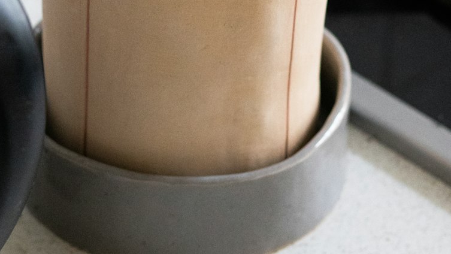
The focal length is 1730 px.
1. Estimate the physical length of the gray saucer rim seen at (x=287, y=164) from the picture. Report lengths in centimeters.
14.1 centimeters
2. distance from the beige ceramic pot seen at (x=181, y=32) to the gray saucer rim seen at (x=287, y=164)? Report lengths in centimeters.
9.7 centimeters
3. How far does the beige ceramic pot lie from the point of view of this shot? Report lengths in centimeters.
72.6 centimeters
